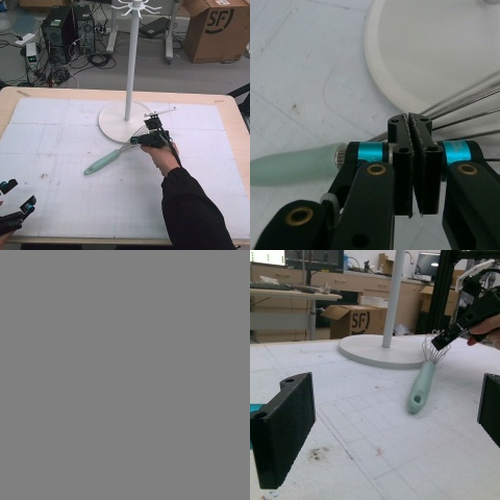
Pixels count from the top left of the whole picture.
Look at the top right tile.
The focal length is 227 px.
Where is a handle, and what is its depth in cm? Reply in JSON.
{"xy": [289, 166], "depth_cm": 17.5}
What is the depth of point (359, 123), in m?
0.18
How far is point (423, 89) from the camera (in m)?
0.15
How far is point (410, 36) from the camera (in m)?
0.17
